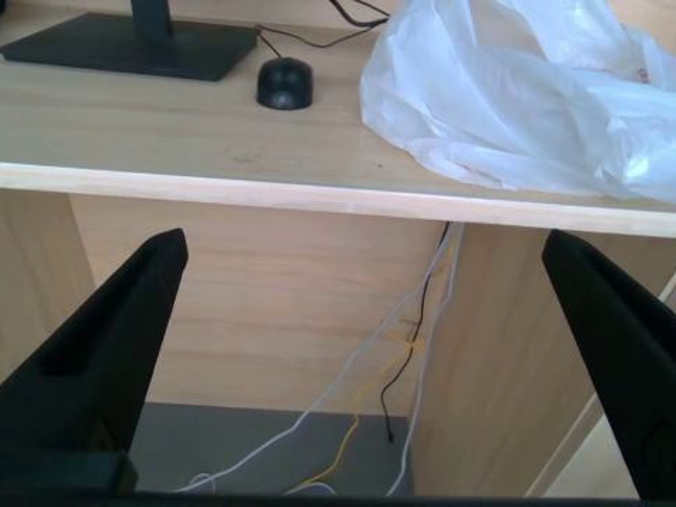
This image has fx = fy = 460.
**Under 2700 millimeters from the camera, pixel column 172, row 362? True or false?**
true

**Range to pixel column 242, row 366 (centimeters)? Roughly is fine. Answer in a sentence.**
The distance between the lens and pixel column 242, row 366 is 107 centimeters.

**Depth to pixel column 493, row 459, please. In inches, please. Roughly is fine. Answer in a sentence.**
Pixel column 493, row 459 is at a depth of 26 inches.

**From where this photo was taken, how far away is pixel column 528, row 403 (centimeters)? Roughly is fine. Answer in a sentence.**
Looking through the camera, pixel column 528, row 403 is about 56 centimeters away.

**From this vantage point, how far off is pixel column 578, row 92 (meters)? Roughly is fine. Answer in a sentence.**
The camera sees pixel column 578, row 92 at a depth of 0.23 meters.

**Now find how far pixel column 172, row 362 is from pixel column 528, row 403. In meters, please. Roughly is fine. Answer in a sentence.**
The distance of pixel column 528, row 403 from pixel column 172, row 362 is about 0.82 meters.

